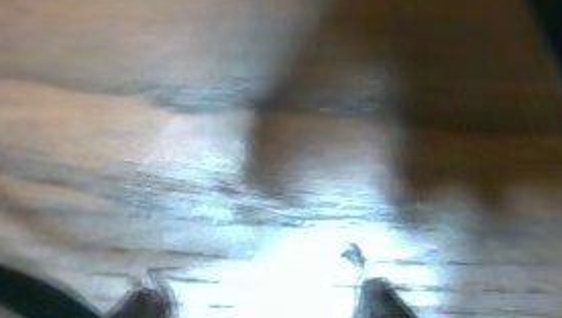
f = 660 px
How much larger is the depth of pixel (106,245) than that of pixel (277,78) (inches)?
0.8
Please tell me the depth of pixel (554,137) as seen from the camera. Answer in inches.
4.1
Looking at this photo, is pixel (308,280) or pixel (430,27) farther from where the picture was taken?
pixel (308,280)
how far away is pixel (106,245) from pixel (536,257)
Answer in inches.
3.1
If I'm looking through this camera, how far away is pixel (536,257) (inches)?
4.4
